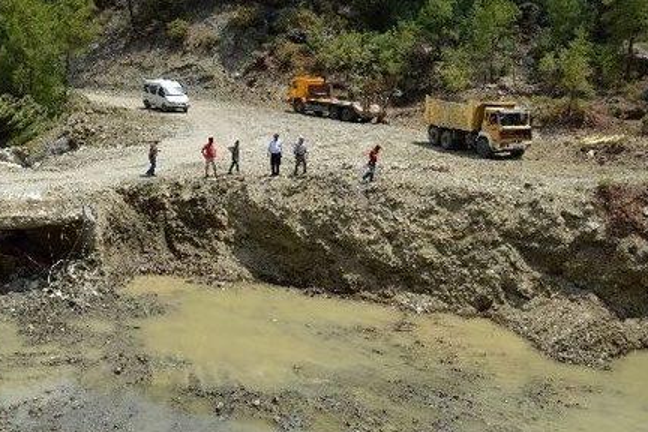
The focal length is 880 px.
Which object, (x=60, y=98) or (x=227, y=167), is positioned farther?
(x=60, y=98)

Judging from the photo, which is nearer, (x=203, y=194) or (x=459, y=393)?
(x=459, y=393)

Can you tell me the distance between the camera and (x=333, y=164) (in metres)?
31.8

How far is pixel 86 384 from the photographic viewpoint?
2062 cm

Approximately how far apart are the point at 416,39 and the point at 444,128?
53.3 ft

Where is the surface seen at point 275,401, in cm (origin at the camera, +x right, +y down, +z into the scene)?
(-113, 426, 2016)

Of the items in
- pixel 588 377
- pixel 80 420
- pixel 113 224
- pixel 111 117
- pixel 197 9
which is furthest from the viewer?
pixel 197 9

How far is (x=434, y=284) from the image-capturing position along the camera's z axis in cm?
2672

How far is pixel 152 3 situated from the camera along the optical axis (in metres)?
62.5

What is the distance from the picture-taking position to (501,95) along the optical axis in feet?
151

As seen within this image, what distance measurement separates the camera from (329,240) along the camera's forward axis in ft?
90.3

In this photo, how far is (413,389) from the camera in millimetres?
21426

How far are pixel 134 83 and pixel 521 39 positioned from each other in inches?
984

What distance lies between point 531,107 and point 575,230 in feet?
55.3

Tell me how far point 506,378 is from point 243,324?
283 inches

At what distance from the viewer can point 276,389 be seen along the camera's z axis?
2087 centimetres

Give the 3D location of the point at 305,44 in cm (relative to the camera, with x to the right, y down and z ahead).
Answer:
(-119, -1081, 5511)

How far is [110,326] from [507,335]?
11.1 m

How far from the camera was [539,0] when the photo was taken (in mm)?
53608

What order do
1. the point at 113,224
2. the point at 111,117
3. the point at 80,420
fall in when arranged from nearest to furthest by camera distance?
the point at 80,420 → the point at 113,224 → the point at 111,117

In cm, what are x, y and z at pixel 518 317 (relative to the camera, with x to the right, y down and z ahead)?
(559, 292, 2573)

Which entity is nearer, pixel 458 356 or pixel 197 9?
pixel 458 356

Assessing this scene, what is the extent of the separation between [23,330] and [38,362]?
209 centimetres
